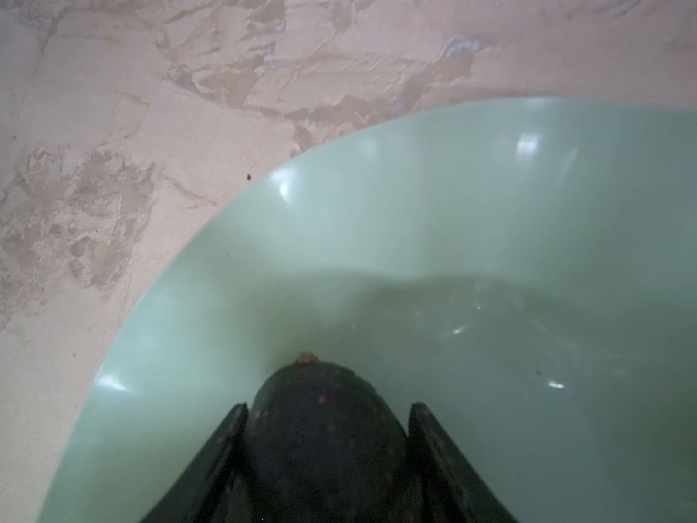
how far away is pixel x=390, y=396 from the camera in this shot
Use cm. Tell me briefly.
Pixel x=390, y=396 is at a depth of 11.5 centimetres.
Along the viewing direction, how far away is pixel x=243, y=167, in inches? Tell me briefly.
From the viewpoint of this photo, pixel x=243, y=167 is 6.6 inches away.
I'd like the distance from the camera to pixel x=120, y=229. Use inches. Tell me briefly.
Relative to the camera, pixel x=120, y=229 sits at a depth of 6.8 inches.
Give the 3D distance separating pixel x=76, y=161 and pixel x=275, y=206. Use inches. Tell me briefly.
distance from pixel x=76, y=161 to pixel x=275, y=206 is roughly 8.1 inches
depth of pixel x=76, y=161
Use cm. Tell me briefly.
In this image, the depth of pixel x=76, y=161 is roughly 19.5 centimetres.
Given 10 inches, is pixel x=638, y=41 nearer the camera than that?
yes
